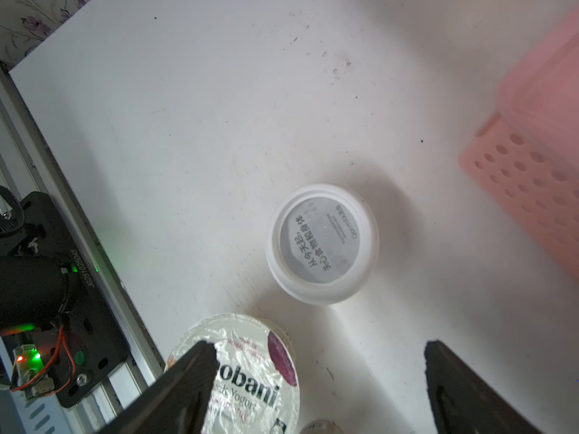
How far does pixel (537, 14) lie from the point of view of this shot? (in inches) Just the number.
8
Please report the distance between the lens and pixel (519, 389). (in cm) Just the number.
17
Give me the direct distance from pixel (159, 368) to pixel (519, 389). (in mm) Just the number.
300
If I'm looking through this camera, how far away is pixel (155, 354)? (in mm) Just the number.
245
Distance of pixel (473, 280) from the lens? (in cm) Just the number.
18
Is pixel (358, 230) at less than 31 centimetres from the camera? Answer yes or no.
Yes.
